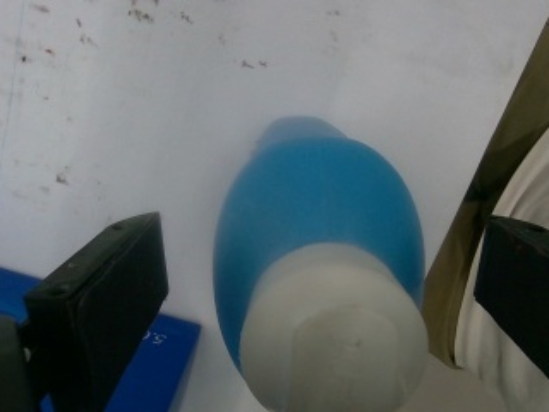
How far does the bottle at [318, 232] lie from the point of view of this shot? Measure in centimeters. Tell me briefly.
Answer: The distance between the lens and the bottle at [318, 232] is 7.4 cm.
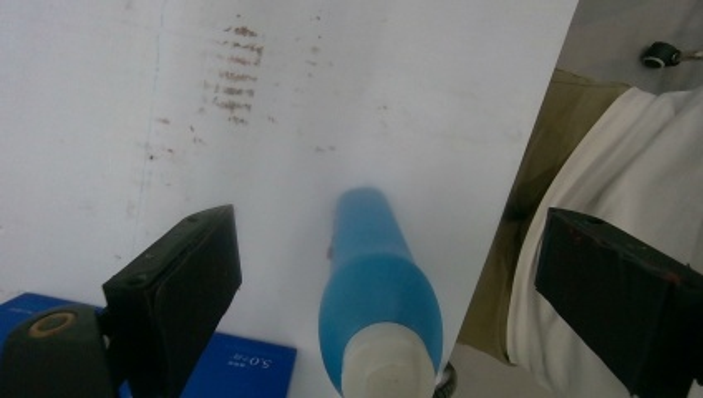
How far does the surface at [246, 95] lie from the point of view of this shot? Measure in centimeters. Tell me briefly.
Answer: The distance between the lens and the surface at [246, 95] is 28.2 cm.
